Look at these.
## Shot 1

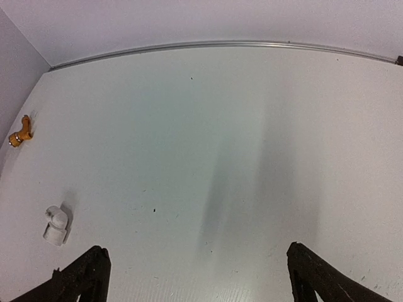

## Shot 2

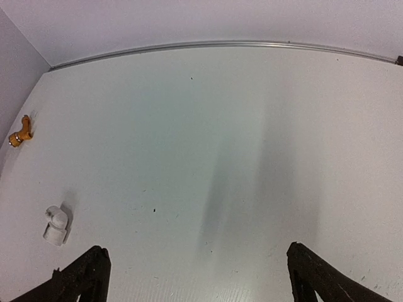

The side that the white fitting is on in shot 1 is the left.
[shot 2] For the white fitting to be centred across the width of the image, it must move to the right.
